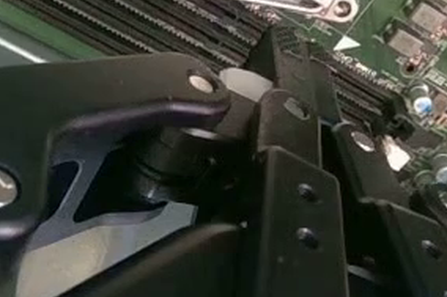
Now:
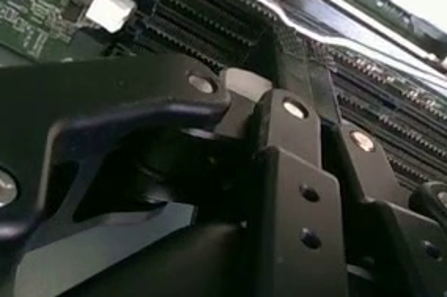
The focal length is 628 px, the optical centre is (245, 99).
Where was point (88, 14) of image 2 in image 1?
out of view
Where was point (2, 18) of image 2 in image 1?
out of view
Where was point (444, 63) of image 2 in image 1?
out of view
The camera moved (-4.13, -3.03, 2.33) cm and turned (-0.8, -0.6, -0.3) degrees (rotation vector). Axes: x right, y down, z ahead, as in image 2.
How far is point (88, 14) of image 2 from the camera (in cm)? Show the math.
Match in image 1: out of view, so can't triangulate
Depth by eye ≈ 14.3 cm
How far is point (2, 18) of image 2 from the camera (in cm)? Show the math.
Match in image 1: out of view, so can't triangulate
Depth by eye ≈ 16.4 cm
